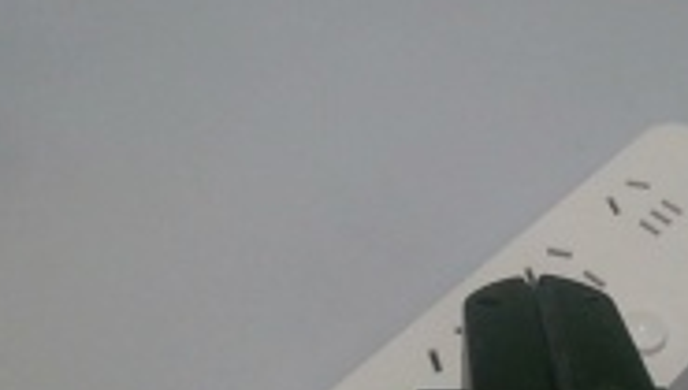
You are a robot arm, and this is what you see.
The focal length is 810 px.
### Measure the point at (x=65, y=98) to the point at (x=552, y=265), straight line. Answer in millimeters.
Estimated: 223mm.

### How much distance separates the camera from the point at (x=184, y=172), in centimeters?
Estimated at 32.6cm.

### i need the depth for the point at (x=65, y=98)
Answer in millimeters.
Somewhere near 361mm.

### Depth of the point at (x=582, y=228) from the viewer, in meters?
About 0.252m.

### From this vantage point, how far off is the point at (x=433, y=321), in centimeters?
Approximately 23.2cm.

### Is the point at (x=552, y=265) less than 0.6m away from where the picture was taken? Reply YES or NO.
YES.

